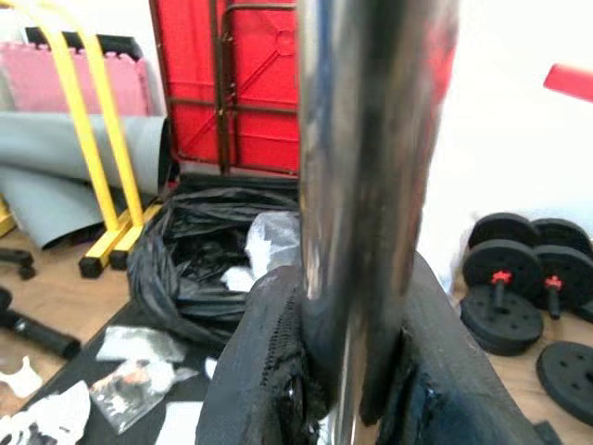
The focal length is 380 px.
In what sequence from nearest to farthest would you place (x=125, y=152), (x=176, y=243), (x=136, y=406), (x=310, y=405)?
(x=310, y=405), (x=136, y=406), (x=176, y=243), (x=125, y=152)

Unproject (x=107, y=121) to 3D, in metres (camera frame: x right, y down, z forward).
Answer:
(-0.562, -0.287, 1.116)

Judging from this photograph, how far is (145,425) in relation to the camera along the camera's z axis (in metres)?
0.80

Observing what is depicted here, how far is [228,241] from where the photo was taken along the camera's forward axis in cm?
104.2

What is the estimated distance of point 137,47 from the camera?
1307 mm

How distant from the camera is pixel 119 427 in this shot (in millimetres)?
791

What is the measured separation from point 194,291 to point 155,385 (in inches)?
9.01

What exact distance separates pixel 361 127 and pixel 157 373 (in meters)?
0.96

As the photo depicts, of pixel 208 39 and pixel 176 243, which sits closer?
pixel 176 243

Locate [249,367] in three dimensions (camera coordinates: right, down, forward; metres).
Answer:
(-0.007, 0.024, 0.061)

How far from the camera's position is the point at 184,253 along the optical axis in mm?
1010

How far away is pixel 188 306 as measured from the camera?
833 mm

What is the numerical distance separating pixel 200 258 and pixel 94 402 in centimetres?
40.8

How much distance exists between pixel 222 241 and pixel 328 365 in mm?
997

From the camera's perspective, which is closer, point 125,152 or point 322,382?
point 322,382

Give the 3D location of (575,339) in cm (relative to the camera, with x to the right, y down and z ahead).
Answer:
(75.9, 32.9, 102.0)

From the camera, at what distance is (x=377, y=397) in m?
0.07

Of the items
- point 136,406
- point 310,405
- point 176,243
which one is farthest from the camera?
point 176,243

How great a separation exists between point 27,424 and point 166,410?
265 mm

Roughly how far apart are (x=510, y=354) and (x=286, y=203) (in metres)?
0.70

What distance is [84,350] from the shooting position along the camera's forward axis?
3.134ft

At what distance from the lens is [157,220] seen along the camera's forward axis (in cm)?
95.9

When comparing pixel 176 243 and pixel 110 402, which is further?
pixel 176 243
